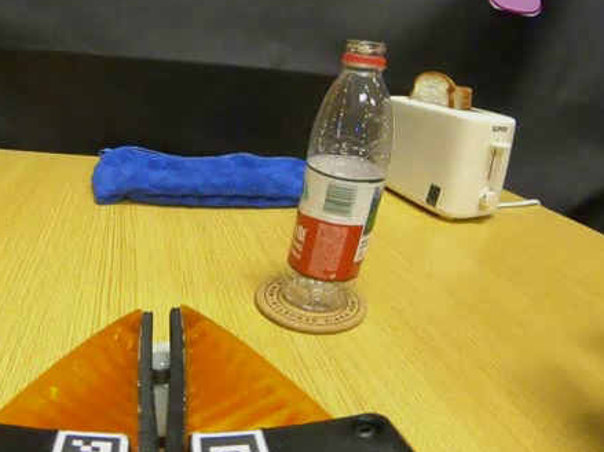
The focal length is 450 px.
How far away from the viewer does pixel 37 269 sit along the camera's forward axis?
29.3 centimetres

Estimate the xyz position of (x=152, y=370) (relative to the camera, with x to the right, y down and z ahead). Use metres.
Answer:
(-0.038, 0.047, 0.112)

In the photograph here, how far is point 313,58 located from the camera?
637 mm

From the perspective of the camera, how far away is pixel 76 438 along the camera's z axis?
0.068 meters

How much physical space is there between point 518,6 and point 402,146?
41.2cm

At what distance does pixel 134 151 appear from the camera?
0.564m

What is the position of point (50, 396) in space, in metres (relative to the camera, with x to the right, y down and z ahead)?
(-0.056, 0.052, 0.088)

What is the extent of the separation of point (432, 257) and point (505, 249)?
0.424ft

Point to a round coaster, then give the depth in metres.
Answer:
(311, 309), 0.326 metres

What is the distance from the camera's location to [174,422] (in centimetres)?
8.8

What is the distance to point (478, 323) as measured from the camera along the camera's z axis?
34.8 centimetres

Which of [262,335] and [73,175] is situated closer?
[262,335]

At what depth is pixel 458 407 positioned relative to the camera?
247 millimetres

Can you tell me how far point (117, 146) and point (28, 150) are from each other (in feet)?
0.491

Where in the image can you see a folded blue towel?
(200, 176)

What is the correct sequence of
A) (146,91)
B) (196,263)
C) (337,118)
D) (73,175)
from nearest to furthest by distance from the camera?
(337,118)
(196,263)
(73,175)
(146,91)

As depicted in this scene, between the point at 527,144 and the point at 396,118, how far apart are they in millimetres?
356

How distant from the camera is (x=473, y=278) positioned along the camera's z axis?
16.94 inches

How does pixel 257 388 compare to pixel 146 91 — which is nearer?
pixel 257 388

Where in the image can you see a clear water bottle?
[344, 184]

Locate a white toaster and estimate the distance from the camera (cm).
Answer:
(451,155), 57.3 cm
